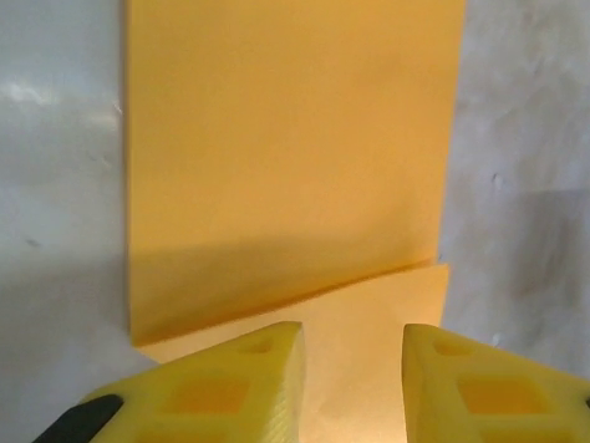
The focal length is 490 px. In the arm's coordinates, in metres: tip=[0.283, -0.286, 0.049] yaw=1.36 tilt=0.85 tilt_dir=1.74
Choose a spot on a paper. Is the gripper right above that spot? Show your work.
Paper: pixel (296, 9)
Where the gripper would land: (246, 291)
Error right in the image ≈ 0.015 m
Error up in the image ≈ 0.067 m
Image right, in the arm's axes = (cos(yaw), sin(yaw)) = (cos(1.36), sin(1.36)) = (0.209, 0.978)
Image up, in the arm's axes = (-sin(yaw), cos(yaw)) = (-0.978, 0.209)
Move = error right * image right + error up * image up = 0.015 * (0.209, 0.978) + 0.067 * (-0.978, 0.209) = (-0.062, 0.029) m
New position = tip + move = (0.283, -0.286) + (-0.062, 0.029) = (0.221, -0.257) m
Length of the move = sqrt((-0.062)^2 + 0.029^2) = 0.068 m
Lined up (within 0.02 m)? 0.068 >= 0.02, so no
